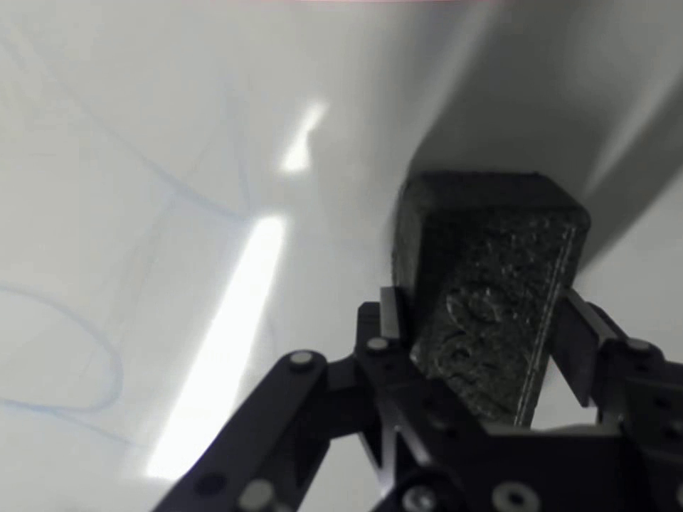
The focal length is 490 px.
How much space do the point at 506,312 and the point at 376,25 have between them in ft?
0.29

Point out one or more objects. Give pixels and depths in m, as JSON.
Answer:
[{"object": "black block", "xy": [500, 284], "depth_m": 0.134}, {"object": "whiteboard", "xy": [329, 299], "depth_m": 0.178}]

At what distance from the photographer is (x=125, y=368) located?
195 mm

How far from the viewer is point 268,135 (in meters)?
0.15

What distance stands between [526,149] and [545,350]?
62mm

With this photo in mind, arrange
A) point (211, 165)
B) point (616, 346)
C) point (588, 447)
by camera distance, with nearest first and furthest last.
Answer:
point (588, 447) → point (616, 346) → point (211, 165)

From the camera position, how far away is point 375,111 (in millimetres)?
143

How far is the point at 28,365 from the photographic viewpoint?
0.19 m

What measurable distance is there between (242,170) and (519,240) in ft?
0.28

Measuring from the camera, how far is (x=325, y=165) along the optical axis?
15.2 cm

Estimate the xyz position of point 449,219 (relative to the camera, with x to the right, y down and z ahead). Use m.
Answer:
(0.029, -0.010, 0.126)

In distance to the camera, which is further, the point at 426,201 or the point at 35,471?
the point at 35,471

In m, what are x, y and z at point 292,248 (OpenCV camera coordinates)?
(-0.016, -0.003, 0.168)

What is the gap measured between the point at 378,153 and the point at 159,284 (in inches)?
3.50

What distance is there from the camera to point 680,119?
14.0 centimetres

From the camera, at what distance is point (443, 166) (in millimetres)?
151

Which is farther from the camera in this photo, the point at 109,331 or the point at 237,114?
the point at 109,331

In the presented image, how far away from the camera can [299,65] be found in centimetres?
13.7
